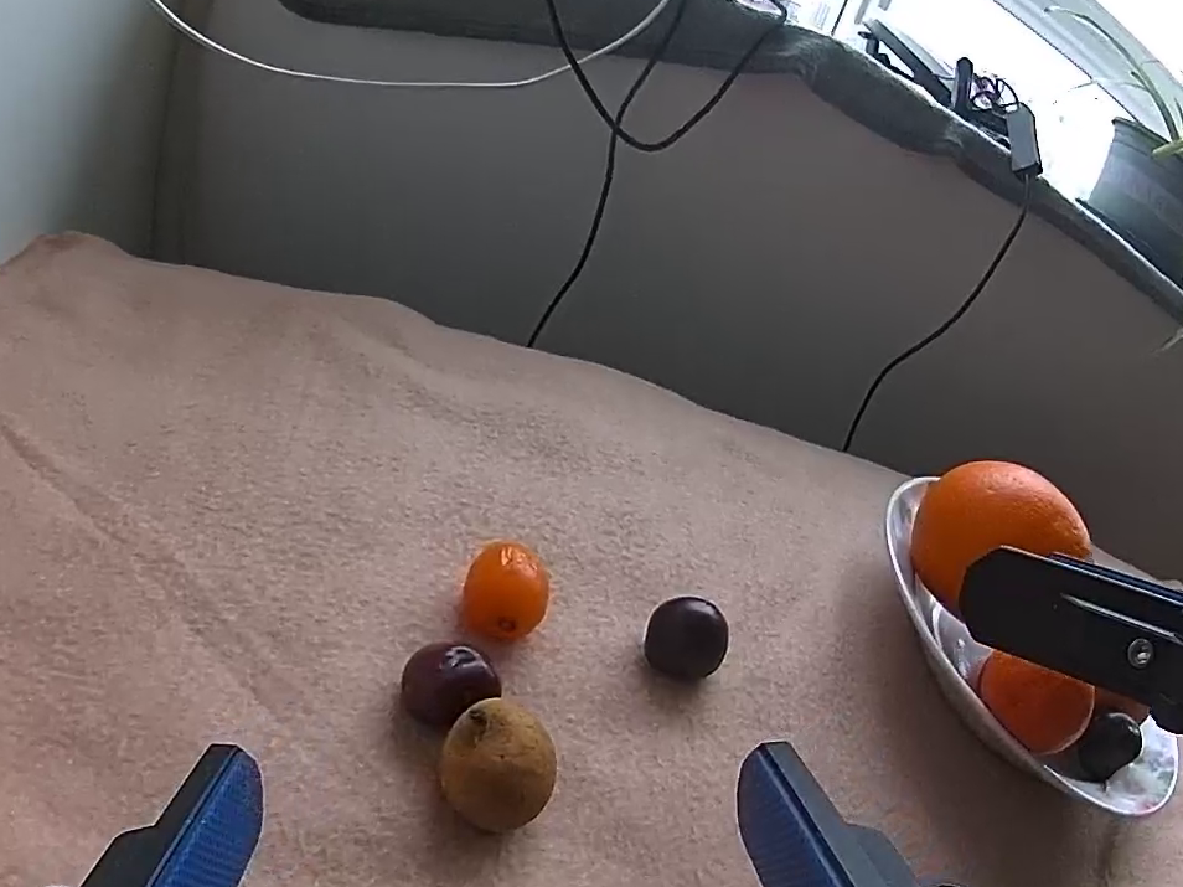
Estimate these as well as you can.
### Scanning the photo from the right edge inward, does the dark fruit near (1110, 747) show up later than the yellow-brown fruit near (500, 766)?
no

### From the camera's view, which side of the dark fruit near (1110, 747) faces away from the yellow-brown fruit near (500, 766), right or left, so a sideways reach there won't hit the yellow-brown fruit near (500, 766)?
right

